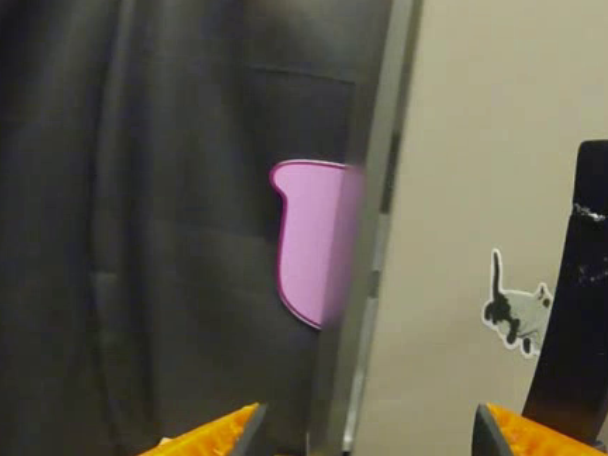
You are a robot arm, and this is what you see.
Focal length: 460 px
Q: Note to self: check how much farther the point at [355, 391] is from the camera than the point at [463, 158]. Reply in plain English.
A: Along the depth axis, the point at [355, 391] lies beyond the point at [463, 158] by 4in.
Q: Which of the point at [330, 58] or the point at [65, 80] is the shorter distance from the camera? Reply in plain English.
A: Between the point at [330, 58] and the point at [65, 80], the one that comes first in depth is the point at [65, 80].
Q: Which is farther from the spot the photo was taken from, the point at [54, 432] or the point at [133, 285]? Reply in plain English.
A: As for the point at [54, 432] and the point at [133, 285], the farther away is the point at [133, 285].
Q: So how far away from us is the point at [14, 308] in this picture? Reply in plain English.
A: The estimated depth of the point at [14, 308] from the camera is 18in.
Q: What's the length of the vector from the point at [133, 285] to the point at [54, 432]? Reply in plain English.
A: The distance from the point at [133, 285] to the point at [54, 432] is 11in.
